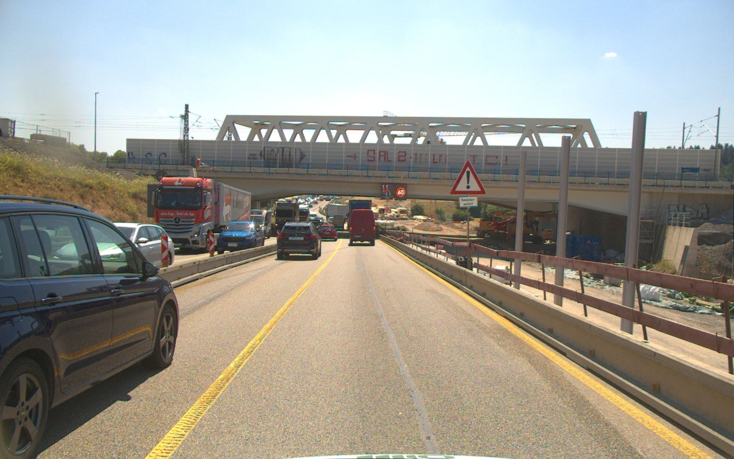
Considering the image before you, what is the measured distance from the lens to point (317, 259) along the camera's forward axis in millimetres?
27568

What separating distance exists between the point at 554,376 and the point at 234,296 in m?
8.39

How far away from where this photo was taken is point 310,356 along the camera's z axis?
288 inches

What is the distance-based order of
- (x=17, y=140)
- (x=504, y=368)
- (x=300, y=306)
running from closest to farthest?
(x=504, y=368) → (x=300, y=306) → (x=17, y=140)

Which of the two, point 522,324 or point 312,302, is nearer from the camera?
point 522,324

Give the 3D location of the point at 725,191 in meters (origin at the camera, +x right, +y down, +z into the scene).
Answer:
(35.15, -3.29, 61.51)

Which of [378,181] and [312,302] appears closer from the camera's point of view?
[312,302]

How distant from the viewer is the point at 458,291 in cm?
1483

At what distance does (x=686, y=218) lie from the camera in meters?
63.3

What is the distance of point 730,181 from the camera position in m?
64.1

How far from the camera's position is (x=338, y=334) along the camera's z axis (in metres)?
8.86

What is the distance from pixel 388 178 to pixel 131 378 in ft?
207

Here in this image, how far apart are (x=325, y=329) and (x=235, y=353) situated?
77.1 inches

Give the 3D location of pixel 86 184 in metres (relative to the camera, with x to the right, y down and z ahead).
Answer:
(-20.92, -2.89, 45.15)

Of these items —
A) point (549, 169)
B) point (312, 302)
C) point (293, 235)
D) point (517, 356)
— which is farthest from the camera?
point (549, 169)

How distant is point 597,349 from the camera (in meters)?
6.64

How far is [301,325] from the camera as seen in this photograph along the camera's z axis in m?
9.51

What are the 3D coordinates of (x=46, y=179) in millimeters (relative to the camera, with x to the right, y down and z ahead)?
(-21179, -2837, 40003)

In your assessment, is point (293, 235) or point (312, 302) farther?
point (293, 235)

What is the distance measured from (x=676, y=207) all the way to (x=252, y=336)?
2526 inches

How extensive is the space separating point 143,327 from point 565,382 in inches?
164

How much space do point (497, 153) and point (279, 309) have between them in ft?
232

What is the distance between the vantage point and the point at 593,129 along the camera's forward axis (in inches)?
3022
